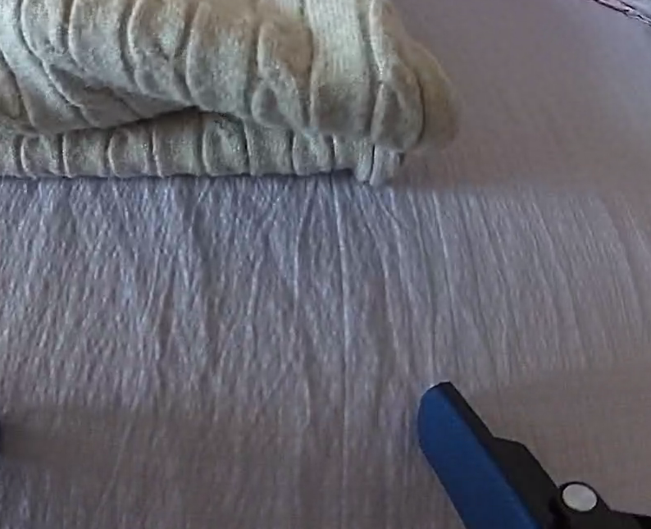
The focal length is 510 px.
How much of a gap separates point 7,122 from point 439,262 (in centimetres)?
12.0

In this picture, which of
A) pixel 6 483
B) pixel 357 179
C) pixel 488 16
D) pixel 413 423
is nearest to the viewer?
pixel 6 483

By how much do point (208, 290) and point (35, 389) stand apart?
0.048 meters

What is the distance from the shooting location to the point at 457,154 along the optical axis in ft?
0.537

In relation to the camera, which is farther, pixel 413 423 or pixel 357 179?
pixel 357 179

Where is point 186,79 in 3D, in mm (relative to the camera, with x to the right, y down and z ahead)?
(-29, -41, 101)

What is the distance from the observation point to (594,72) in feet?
0.752

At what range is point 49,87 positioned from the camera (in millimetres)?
99

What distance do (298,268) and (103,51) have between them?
0.070 metres

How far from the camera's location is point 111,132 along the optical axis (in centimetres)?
12.1

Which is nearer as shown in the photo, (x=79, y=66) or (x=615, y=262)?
(x=79, y=66)

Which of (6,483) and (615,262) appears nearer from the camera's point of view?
(6,483)

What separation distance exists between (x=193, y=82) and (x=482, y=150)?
4.21 inches

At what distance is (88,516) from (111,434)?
0.75 inches

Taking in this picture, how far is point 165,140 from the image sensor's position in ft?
0.405

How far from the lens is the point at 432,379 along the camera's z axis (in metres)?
0.118

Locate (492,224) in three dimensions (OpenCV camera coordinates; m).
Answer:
(0.052, -0.012, 0.149)

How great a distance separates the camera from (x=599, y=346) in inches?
5.23

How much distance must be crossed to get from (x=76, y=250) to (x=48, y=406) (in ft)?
0.138

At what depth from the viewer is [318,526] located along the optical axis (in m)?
0.094

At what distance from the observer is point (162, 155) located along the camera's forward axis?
0.410ft

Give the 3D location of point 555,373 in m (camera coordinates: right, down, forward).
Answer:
(0.064, 0.029, 0.125)

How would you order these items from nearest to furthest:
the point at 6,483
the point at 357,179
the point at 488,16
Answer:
1. the point at 6,483
2. the point at 357,179
3. the point at 488,16
